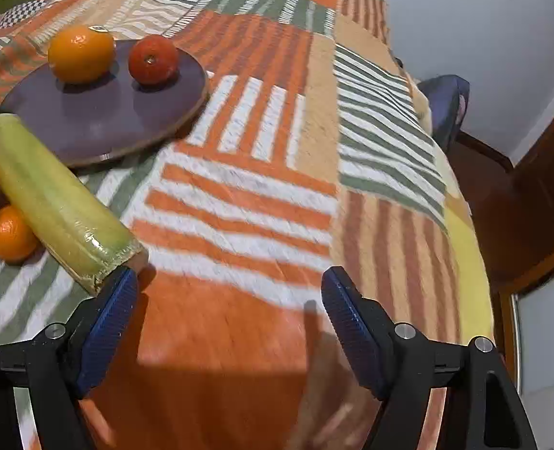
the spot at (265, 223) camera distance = 0.177 meters
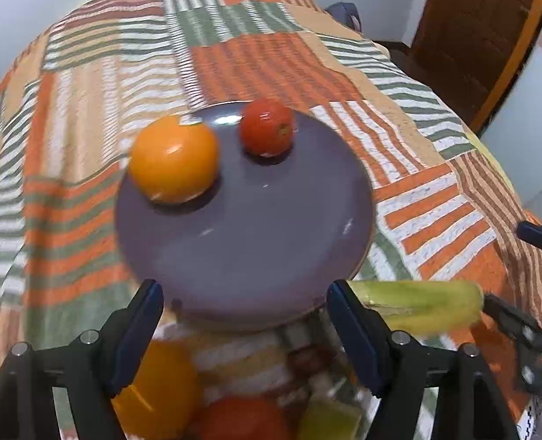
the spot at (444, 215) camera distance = 0.202 meters
